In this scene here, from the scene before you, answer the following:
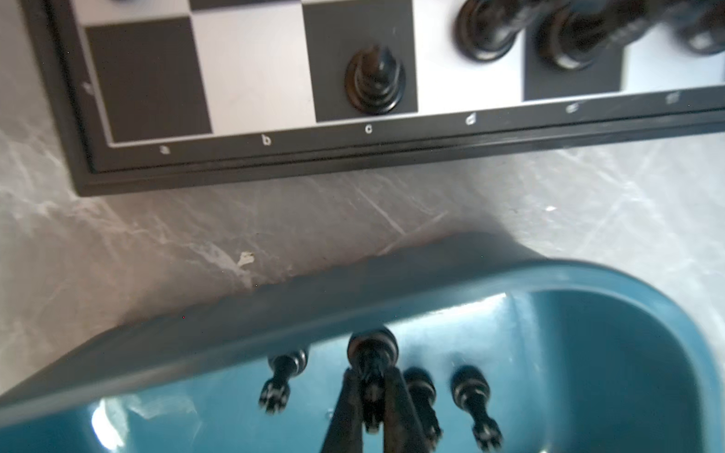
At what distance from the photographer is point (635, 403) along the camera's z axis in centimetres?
10.1

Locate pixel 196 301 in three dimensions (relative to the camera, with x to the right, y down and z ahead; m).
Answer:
(-0.076, 0.032, 0.147)

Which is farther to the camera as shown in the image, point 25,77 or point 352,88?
point 25,77

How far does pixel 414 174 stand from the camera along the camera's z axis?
13.1 cm

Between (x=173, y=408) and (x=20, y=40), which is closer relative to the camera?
(x=20, y=40)

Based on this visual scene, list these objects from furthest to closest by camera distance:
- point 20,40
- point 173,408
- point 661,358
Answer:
point 173,408 → point 20,40 → point 661,358

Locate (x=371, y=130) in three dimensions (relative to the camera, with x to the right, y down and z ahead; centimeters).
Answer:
(0.3, -3.2, 10.6)

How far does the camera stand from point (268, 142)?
10.8 centimetres

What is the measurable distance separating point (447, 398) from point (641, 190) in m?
0.126

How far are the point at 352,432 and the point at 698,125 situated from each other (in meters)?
0.147

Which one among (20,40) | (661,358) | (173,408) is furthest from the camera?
(173,408)

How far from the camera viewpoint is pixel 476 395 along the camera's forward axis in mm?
144

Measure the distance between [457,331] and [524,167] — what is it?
76mm

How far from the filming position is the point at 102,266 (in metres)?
0.143

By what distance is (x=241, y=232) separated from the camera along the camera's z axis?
138mm

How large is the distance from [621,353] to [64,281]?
223mm

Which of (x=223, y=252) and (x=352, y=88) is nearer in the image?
(x=352, y=88)

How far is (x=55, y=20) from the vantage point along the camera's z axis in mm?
99

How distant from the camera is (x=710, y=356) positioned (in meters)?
0.075

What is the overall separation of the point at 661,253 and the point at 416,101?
0.442 feet

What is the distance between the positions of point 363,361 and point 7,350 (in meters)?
0.176

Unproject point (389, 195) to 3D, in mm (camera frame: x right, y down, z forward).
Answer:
(12, -13, 133)

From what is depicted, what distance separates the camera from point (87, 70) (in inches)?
4.06
